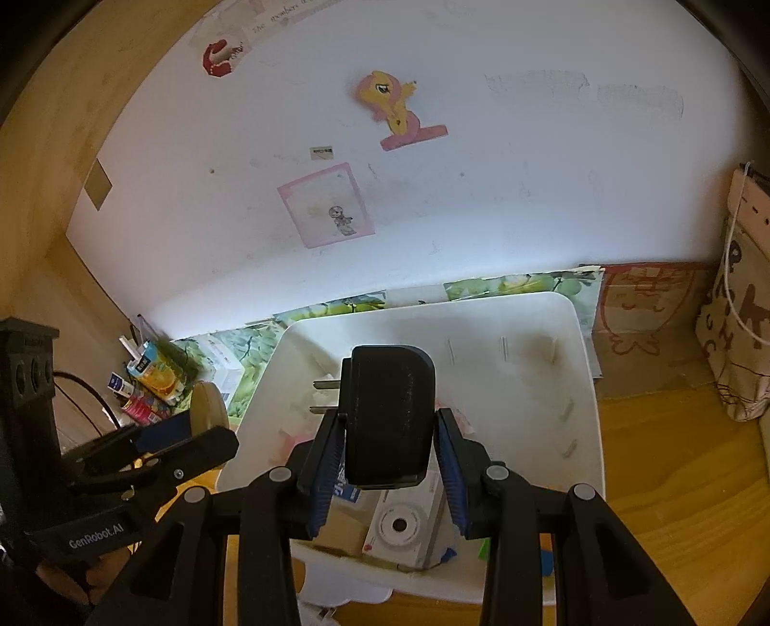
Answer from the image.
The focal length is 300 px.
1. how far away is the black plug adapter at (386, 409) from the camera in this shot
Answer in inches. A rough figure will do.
About 4 in.
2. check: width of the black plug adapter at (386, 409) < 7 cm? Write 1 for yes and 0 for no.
1
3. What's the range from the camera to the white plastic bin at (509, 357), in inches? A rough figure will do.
About 12 in.
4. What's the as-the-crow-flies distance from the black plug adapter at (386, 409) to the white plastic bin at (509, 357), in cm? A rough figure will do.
About 23 cm.
